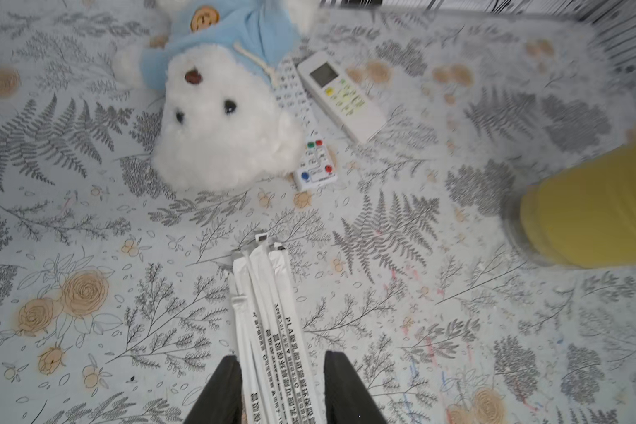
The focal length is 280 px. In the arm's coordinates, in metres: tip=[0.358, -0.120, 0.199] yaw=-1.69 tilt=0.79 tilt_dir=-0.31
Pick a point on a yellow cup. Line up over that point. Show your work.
Yellow cup: pixel (594, 218)
Going straight down, the gripper lands at: (245, 323)
Offset right in the image ≈ 0.332 m
Offset up in the image ≈ 0.090 m
Image right, in the arm's axes = (cos(yaw), sin(yaw)) = (cos(-1.69), sin(-1.69)) = (-0.119, -0.993)
Image up, in the arm's axes = (-sin(yaw), cos(yaw)) = (0.993, -0.119)
Move = offset right · image right + offset up · image up = 0.332 · (-0.119, -0.993) + 0.090 · (0.993, -0.119) = (0.050, -0.340) m
Goal = tip + move = (0.358, -0.120) + (0.050, -0.340) = (0.408, -0.460) m
Length of the move = √(0.050² + (-0.340)²) = 0.344 m
Lined up to begin with (within 0.02 m)? 0.344 ≥ 0.02, so no
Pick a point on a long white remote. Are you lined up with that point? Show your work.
Long white remote: pixel (339, 97)
Going straight down, the gripper lands at: (245, 323)
Offset right in the image ≈ 0.114 m
Offset up in the image ≈ 0.253 m
Image right, in the arm's axes = (cos(yaw), sin(yaw)) = (cos(-1.69), sin(-1.69)) = (-0.119, -0.993)
Image up, in the arm's axes = (-sin(yaw), cos(yaw)) = (0.993, -0.119)
Move = offset right · image right + offset up · image up = 0.114 · (-0.119, -0.993) + 0.253 · (0.993, -0.119) = (0.238, -0.143) m
Goal = tip + move = (0.358, -0.120) + (0.238, -0.143) = (0.596, -0.263) m
Length of the move = √(0.238² + (-0.143)²) = 0.278 m
Lined up (within 0.02 m)? 0.278 ≥ 0.02, so no
